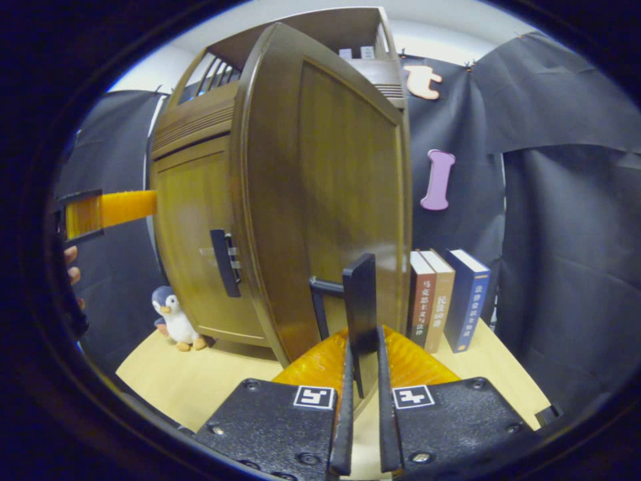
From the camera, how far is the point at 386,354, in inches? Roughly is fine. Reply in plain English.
The point at 386,354 appears at a camera distance of 4 in.
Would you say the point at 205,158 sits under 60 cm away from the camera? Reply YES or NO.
YES.
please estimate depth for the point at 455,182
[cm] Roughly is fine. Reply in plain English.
In camera coordinates, the point at 455,182 has a depth of 72 cm.
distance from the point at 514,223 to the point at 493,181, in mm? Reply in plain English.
A straight line from the point at 514,223 to the point at 493,181 would be 240 mm long.
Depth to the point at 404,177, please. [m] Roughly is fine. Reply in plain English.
In this image, the depth of the point at 404,177 is roughly 0.28 m.
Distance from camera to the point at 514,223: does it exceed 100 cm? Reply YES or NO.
NO.
